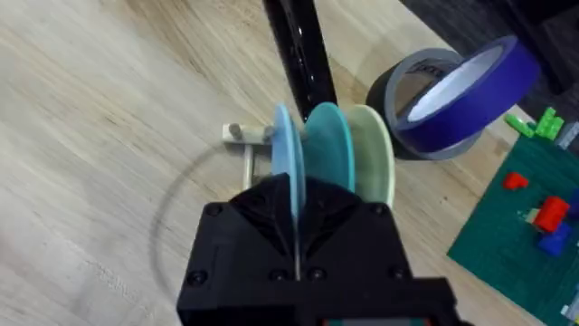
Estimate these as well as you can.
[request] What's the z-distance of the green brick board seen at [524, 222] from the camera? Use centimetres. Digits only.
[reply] 33.0
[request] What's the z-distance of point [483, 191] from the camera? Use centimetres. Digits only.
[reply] 33.0
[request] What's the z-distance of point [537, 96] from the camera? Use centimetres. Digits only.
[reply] 129.4
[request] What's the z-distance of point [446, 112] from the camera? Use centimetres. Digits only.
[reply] 20.9
